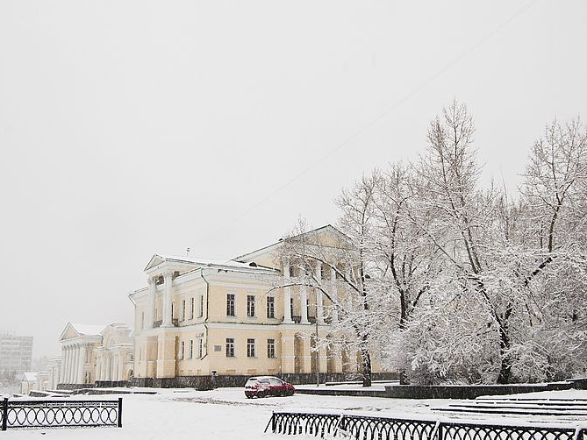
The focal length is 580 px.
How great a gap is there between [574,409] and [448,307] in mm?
11201

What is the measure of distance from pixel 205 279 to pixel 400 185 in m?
20.6

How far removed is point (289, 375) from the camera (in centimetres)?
4761

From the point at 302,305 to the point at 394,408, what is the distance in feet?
94.8

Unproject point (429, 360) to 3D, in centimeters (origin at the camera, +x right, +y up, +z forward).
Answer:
(643, -667, 2727)

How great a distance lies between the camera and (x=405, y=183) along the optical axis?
1334 inches

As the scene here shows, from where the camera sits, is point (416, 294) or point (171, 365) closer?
point (416, 294)

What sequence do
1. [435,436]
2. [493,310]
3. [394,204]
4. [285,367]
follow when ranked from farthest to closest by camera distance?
[285,367]
[394,204]
[493,310]
[435,436]

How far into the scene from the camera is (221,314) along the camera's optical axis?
4802 cm

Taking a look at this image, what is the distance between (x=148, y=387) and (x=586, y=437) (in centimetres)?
4157

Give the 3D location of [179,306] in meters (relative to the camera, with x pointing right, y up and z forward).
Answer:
(-10.42, -7.91, 52.59)

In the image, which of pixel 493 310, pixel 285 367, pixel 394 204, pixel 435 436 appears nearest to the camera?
pixel 435 436

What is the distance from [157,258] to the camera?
53.3 metres

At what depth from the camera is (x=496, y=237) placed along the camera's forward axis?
96.5ft

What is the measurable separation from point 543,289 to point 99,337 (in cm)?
5291

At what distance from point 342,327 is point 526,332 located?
1170 centimetres

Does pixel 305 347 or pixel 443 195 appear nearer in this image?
pixel 443 195

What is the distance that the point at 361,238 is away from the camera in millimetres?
35917

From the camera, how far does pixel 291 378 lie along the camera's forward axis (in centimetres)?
4757

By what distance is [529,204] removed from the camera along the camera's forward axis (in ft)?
102

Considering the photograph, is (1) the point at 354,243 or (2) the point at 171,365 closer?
(1) the point at 354,243

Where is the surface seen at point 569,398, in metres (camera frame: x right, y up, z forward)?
(9.32, -6.05, 19.52)

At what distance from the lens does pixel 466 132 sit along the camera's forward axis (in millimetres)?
30439
